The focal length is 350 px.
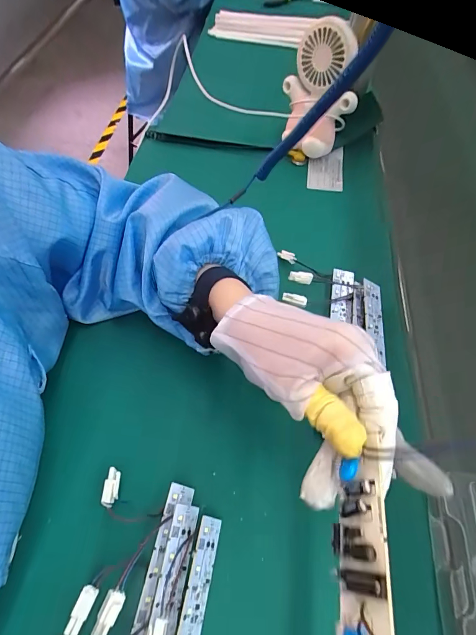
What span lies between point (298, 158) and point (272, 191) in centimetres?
7.1

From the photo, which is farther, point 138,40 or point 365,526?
point 138,40

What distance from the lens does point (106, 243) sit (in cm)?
31.2

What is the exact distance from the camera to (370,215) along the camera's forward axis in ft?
1.651

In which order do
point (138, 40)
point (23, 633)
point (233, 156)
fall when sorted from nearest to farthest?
point (23, 633) < point (233, 156) < point (138, 40)

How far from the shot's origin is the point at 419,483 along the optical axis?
0.627 ft

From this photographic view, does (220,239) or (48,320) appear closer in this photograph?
(220,239)

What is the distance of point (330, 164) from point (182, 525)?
486 millimetres

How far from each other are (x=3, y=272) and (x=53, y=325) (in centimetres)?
8.0

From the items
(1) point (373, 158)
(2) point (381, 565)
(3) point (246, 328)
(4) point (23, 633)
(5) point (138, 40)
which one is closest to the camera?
(2) point (381, 565)

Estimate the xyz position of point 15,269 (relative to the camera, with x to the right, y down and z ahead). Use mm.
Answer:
(-155, -34, 246)

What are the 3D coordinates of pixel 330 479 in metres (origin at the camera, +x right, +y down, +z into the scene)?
(0.048, 0.084, 0.182)

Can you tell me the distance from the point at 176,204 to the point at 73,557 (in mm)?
300

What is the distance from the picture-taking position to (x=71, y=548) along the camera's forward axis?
27.7 cm

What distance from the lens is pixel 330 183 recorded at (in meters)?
0.509

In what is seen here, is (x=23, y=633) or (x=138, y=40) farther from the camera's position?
(x=138, y=40)

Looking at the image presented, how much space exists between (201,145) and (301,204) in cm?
18.3

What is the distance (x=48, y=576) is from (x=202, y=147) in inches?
21.45

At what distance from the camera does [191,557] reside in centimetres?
25.5

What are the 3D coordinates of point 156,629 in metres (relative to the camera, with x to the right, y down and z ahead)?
(-0.050, 0.190, 0.215)

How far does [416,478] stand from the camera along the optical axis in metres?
0.192

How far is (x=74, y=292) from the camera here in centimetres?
34.1

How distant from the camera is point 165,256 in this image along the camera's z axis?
10.08 inches
